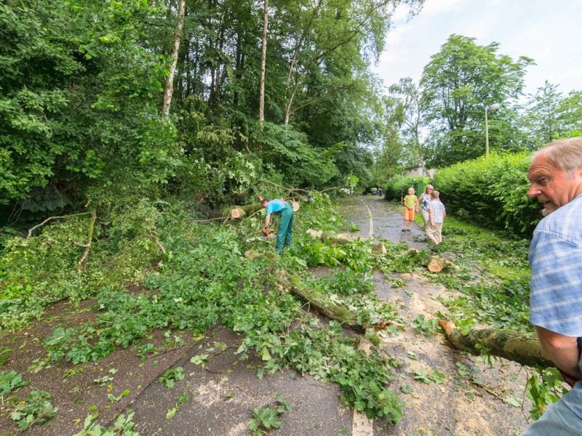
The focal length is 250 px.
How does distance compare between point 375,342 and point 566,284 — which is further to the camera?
point 375,342

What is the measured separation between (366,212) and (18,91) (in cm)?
1669

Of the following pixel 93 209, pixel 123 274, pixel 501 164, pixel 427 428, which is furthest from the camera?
pixel 501 164

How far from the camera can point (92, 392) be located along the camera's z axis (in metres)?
2.52

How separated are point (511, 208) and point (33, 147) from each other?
39.0 feet

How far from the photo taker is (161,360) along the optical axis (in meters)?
2.97

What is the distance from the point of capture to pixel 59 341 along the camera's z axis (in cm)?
298

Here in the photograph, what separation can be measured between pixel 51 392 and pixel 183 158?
669 cm

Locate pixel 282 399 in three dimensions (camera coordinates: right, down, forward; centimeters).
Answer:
(-8, 175, 245)

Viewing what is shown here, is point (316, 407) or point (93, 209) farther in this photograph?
point (93, 209)

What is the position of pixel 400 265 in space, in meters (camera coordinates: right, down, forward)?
(2.66, 1.16, 6.18)

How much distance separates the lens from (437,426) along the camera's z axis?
7.39 feet

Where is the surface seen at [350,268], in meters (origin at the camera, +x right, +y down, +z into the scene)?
(1.27, 1.08, 5.45)

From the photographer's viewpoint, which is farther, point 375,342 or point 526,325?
point 526,325

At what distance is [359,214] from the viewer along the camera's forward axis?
1672 cm

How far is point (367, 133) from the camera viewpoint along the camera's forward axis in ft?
69.6

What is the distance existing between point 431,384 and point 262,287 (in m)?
2.57

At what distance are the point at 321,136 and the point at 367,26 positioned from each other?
7.52 meters

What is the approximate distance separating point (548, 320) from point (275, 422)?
83.1 inches

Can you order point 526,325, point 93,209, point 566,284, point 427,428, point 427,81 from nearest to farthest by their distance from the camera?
point 566,284 → point 427,428 → point 526,325 → point 93,209 → point 427,81

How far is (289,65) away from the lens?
1659cm

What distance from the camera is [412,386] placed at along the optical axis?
2691mm

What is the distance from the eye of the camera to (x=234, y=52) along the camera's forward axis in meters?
15.1
